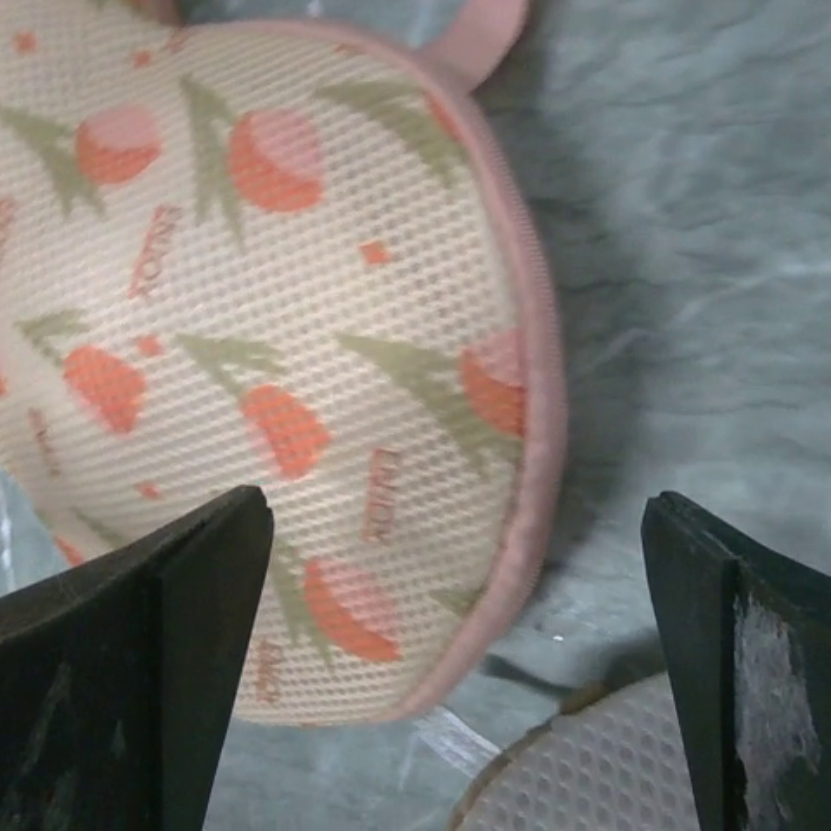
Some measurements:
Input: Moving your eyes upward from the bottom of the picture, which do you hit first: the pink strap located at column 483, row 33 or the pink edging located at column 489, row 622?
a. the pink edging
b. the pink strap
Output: a
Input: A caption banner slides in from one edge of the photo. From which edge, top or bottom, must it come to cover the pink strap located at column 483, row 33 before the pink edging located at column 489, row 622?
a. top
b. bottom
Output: a
